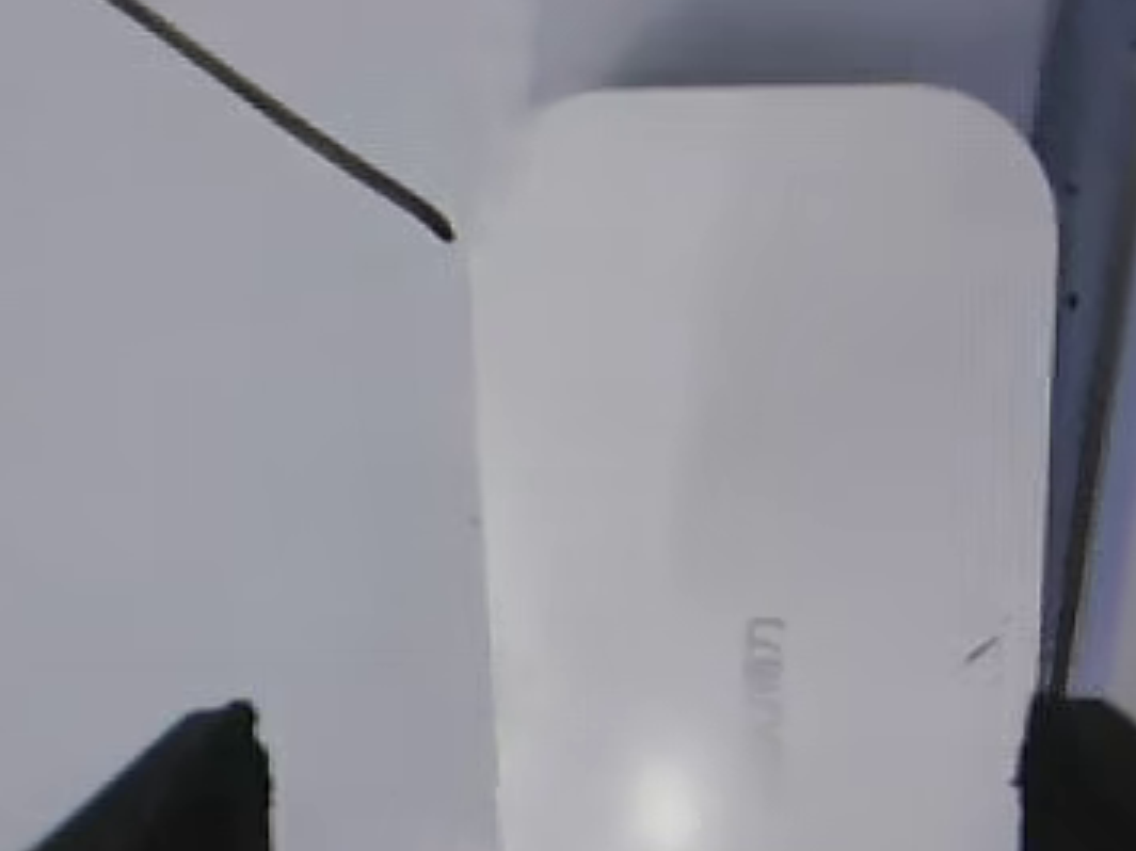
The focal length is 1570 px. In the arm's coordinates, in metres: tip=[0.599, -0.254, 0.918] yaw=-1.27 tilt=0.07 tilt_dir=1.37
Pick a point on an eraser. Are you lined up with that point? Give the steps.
Eraser: at (756, 603)
Going straight down, the gripper lands at: (659, 497)
Gap right in the picture ~ 0.011 m
Gap up in the picture ~ -0.012 m
Picture right, in the arm's axes = (cos(yaw), sin(yaw)) = (cos(-1.27), sin(-1.27)) = (0.296, -0.955)
Picture up, in the arm's axes = (-sin(yaw), cos(yaw)) = (0.955, 0.296)
Move = gap right * picture right + gap up * picture up = 0.011 * (0.296, -0.955) + (-0.012) * (0.955, 0.296) = (-0.008, -0.014) m
Target = tip + move = (0.599, -0.254) + (-0.008, -0.014) = (0.591, -0.268) m
Length of the move = sqrt((-0.008)**2 + (-0.014)**2) = 0.016 m
Lined up (within 0.02 m)? 0.016 < 0.02, so yes
